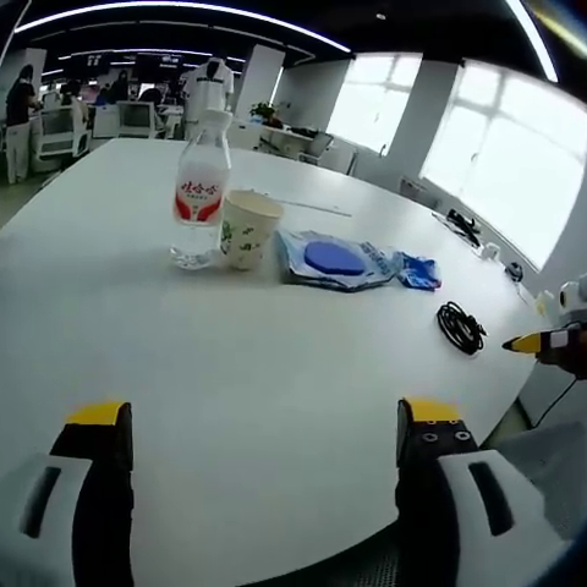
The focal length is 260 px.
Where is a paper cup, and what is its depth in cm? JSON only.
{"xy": [250, 213], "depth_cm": 26.0}
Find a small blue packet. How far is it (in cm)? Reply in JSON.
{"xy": [380, 265], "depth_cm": 40.6}
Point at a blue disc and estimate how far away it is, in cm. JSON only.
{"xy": [328, 257], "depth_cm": 37.6}
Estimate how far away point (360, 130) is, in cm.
338.3
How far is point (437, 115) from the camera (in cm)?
202.3
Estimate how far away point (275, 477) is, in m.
0.15
